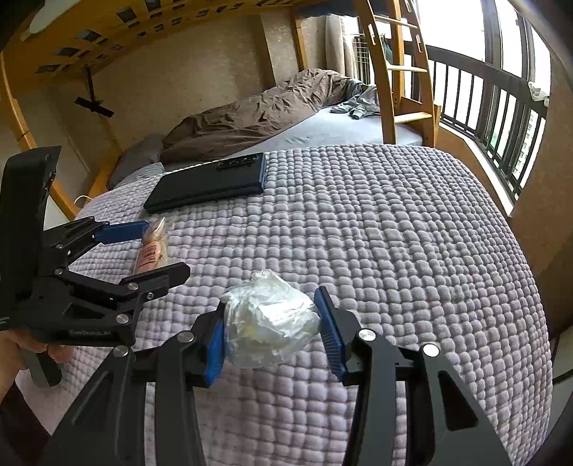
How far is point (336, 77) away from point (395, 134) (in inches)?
41.17

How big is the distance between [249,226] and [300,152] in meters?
0.139

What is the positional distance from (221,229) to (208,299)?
0.074 metres

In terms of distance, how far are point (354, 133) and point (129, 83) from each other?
1984 millimetres

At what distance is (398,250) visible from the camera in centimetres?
16.5

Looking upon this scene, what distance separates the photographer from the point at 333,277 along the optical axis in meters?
0.160

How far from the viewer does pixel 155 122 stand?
170.2cm

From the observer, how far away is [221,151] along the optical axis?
1207 millimetres

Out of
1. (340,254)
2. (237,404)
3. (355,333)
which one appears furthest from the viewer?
(340,254)

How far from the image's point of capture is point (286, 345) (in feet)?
0.278

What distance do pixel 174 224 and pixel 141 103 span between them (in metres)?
2.145

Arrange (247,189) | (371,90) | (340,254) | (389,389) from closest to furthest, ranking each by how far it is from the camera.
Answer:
(389,389) → (340,254) → (247,189) → (371,90)

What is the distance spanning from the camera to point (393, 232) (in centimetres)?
17.6

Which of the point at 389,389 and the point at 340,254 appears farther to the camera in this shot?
the point at 340,254

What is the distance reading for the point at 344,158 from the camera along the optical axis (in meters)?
0.262

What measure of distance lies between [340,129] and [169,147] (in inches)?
47.25

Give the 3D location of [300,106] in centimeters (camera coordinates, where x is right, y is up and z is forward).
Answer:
(11.0, 94.1, 148.0)

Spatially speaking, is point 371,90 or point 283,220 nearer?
point 283,220

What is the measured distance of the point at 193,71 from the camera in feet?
5.202

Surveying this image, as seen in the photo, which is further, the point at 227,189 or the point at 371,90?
the point at 371,90

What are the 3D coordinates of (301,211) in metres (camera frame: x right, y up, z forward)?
(0.015, 0.020, 0.210)

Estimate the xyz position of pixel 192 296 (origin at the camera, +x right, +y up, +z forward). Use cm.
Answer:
(-7.6, -5.1, 16.4)

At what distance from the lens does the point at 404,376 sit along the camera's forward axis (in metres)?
0.060
